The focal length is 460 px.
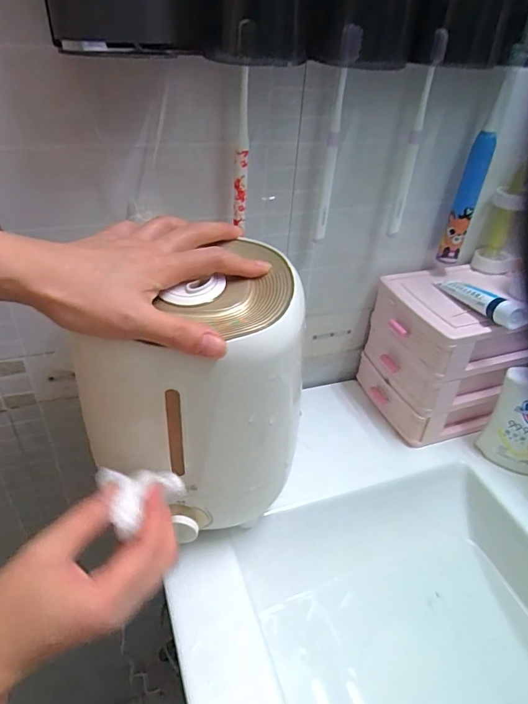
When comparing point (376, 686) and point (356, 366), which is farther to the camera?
point (356, 366)

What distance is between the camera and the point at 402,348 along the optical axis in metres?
0.497

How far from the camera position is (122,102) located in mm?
349

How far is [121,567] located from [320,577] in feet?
0.818

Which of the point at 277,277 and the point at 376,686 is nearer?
the point at 277,277

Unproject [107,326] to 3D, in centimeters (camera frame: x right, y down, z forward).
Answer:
(-9.1, -1.5, 26.6)

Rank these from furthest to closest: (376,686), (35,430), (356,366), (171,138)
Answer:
(356,366), (35,430), (376,686), (171,138)

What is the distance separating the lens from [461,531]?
0.492m

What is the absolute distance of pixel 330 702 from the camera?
15.89 inches

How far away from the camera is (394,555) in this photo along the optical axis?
47.5cm

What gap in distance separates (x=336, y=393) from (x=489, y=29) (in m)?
0.401

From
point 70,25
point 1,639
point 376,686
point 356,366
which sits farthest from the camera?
point 356,366

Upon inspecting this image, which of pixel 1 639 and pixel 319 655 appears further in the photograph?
pixel 319 655

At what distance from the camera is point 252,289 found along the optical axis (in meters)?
0.322

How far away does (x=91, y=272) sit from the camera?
10.64 inches

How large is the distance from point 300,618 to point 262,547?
7.5 centimetres

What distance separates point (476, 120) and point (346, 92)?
15.2cm

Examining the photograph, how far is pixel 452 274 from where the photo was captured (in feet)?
1.785

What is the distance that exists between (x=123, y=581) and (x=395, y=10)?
17.02 inches

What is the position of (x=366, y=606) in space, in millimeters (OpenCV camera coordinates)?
(101, 252, 451)

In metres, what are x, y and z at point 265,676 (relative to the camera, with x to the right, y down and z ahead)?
(0.001, 0.237, 0.332)

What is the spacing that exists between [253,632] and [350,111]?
0.440 metres

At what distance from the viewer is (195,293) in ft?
1.008
